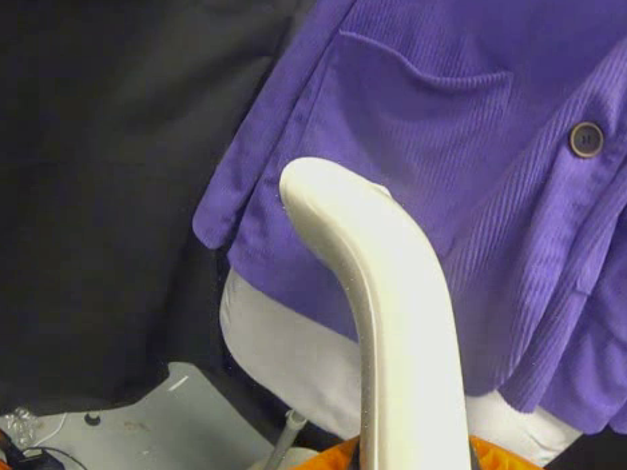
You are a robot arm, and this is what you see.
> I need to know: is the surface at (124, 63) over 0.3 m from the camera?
yep
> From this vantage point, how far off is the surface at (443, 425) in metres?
0.100 m
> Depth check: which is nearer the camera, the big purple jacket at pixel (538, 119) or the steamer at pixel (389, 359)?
the steamer
